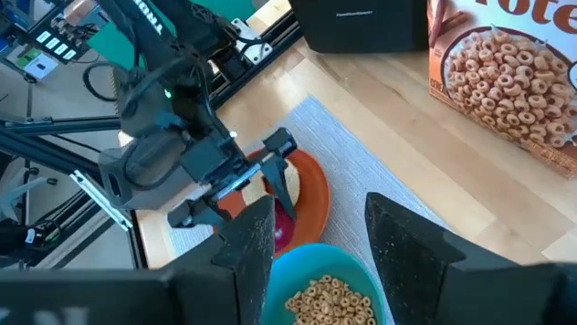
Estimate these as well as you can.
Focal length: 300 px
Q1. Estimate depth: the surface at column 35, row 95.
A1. 3343 mm

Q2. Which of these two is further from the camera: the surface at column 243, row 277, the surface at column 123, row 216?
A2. the surface at column 123, row 216

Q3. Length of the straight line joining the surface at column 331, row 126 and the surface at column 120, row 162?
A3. 427 mm

